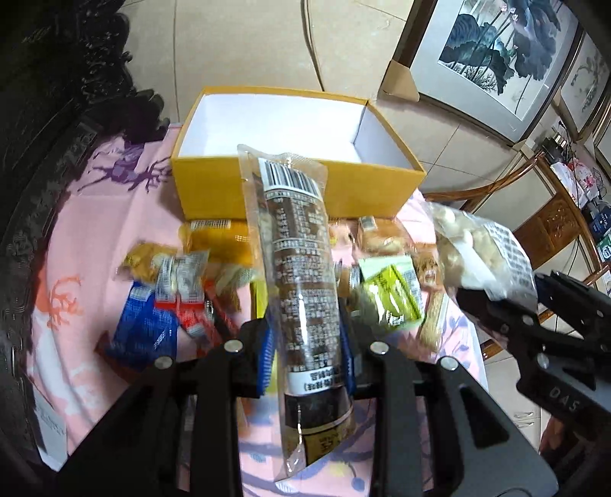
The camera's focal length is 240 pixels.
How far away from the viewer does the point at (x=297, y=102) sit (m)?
It's about 0.385 metres away.
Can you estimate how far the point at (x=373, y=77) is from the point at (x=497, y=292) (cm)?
Roughly 54.2 centimetres in a straight line.
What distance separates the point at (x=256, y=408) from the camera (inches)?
Roughly 8.0 inches.
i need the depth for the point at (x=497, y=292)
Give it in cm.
The point at (x=497, y=292) sits about 8.7 centimetres away.
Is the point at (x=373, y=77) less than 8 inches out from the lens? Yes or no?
no
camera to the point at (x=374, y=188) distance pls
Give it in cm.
Somewhere near 29.6 centimetres.
